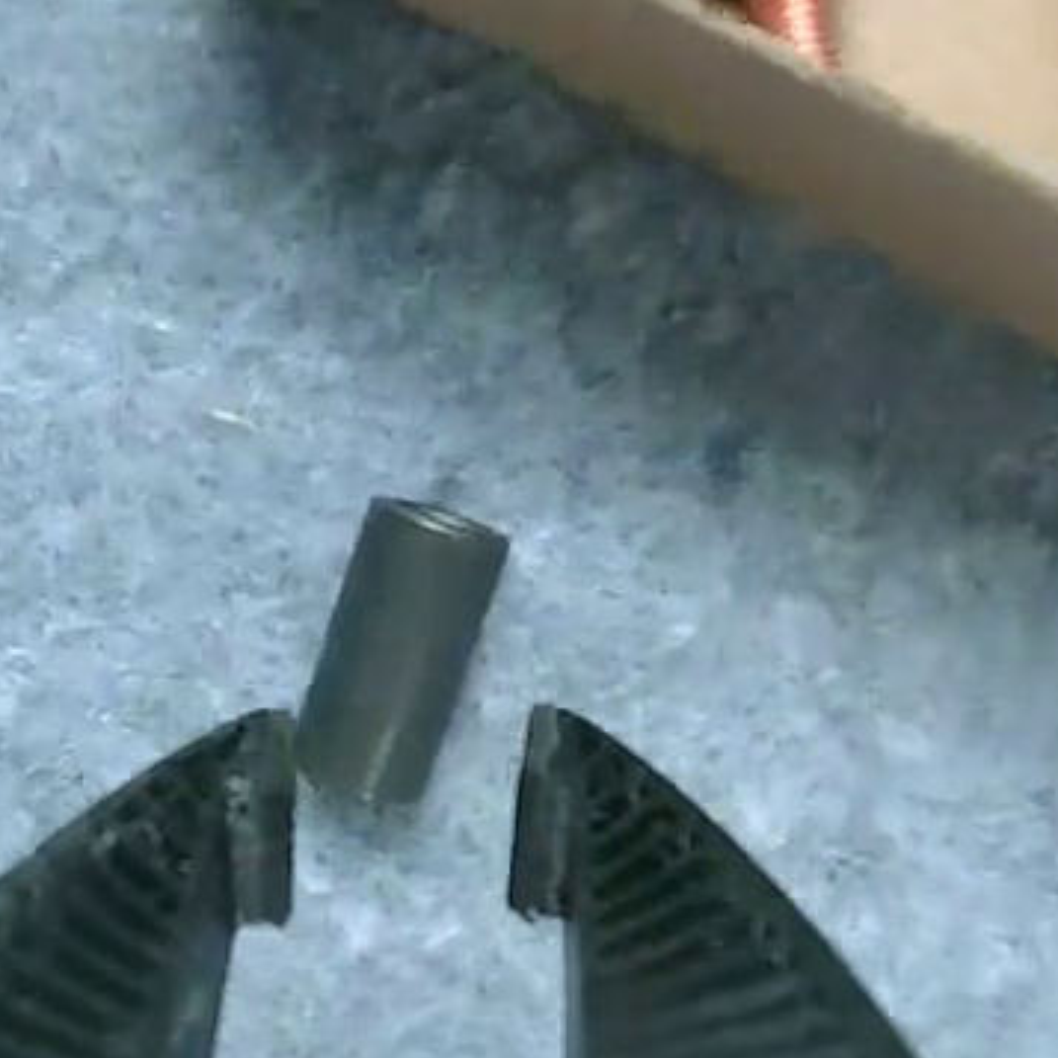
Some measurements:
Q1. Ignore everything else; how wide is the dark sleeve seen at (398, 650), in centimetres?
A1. 1.8 cm.

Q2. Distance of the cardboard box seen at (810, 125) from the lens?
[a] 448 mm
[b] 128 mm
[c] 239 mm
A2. [b] 128 mm

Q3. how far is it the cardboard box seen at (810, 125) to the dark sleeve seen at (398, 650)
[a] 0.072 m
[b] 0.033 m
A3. [a] 0.072 m

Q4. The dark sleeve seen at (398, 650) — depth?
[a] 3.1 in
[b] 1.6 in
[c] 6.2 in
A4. [c] 6.2 in

